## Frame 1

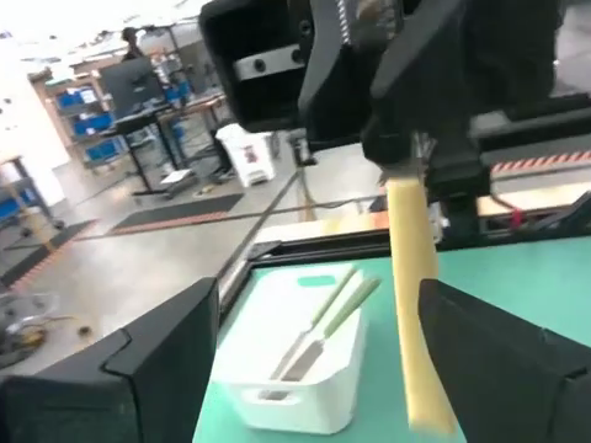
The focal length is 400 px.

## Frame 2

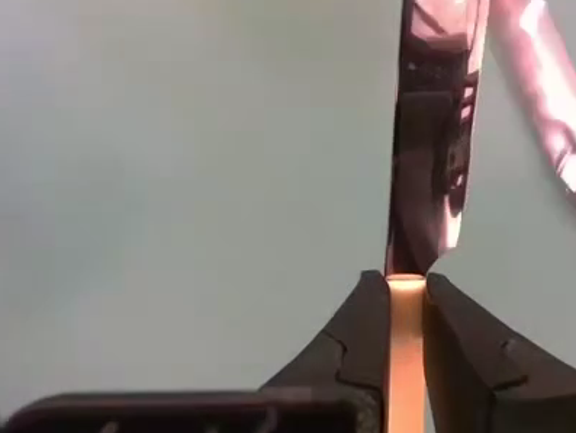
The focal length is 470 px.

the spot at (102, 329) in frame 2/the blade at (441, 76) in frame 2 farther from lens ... the spot at (102, 329) in frame 2
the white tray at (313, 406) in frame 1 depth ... 0.37m
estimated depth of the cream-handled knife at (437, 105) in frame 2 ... 0.09m
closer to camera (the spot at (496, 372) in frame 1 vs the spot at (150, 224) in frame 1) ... the spot at (496, 372) in frame 1
